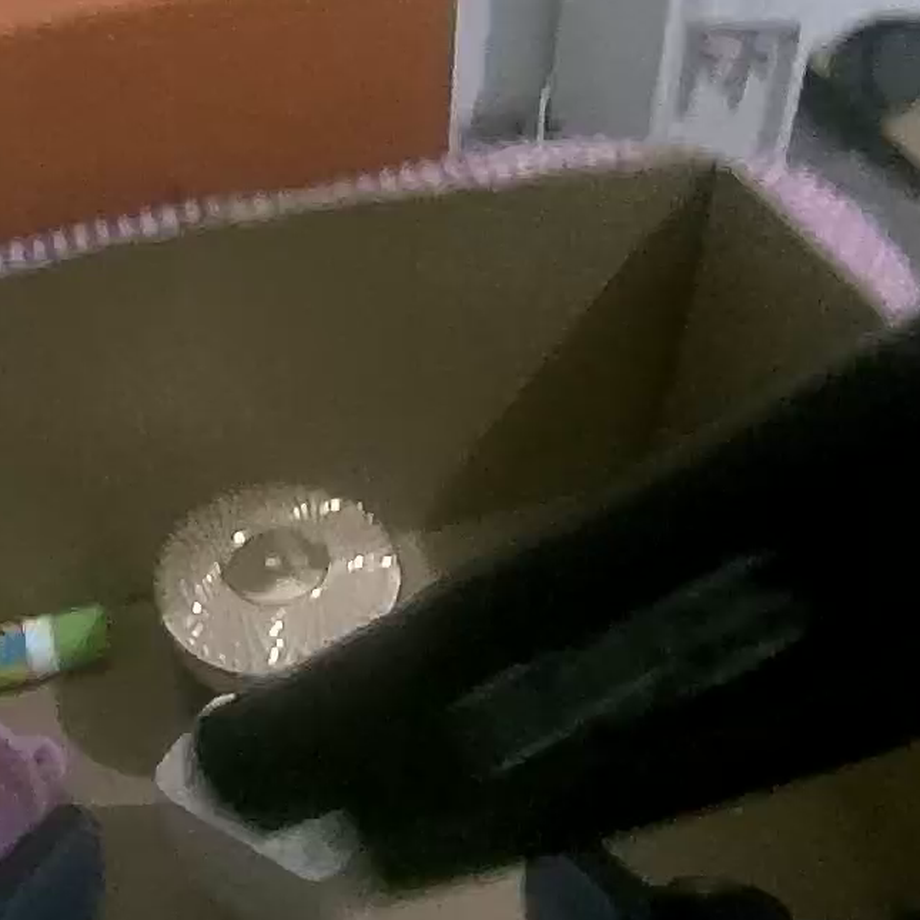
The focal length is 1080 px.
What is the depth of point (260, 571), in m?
0.242
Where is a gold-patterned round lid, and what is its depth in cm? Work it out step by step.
Pixel: (267, 574)
Opposite edges: (168, 632), (371, 515)
Size in pixels = sqrt((371 - 168)^2 + (632 - 515)^2) = 234 px
Real size ≈ 5.4 cm
Depth = focal length * real size / size in pixels = 1080 * 5.4 / 234 = 24.9 cm
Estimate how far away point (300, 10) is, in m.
0.496
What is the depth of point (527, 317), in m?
0.257
